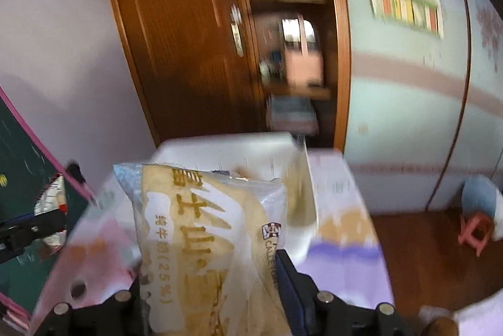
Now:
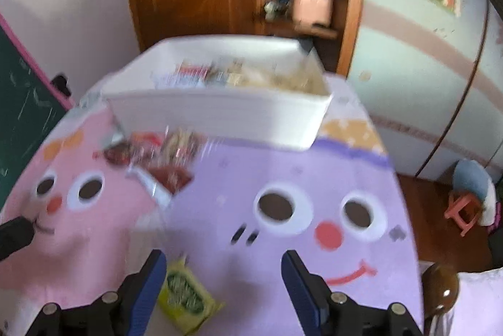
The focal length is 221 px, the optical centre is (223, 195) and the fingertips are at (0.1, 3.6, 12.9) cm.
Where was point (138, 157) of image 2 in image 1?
[157, 274]
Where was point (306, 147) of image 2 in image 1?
[302, 261]
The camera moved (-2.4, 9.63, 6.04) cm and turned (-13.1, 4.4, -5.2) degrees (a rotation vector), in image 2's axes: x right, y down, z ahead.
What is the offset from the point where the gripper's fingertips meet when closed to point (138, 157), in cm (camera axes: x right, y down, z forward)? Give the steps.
In image 1: (157, 274)
Lens distortion: too large to triangulate
Depth ~ 28.1 cm
Right of the camera ~ -11.6 cm
Down from the camera ~ -5.3 cm
Offset = (right, down, depth) - fingertips = (-11.6, -5.3, 28.1) - (0.1, 3.6, 12.9) = (-11.7, -8.9, 15.2) cm
Between the fingers? no
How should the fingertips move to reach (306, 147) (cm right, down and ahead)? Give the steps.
In image 1: (302, 261)
Lens distortion: too large to triangulate
Depth ~ 27.8 cm
Right of the camera ~ 11.2 cm
Down from the camera ~ -6.5 cm
Offset = (right, down, depth) - fingertips = (11.2, -6.5, 27.8) - (0.1, 3.6, 12.9) = (11.1, -10.1, 14.9) cm
Between the fingers? no
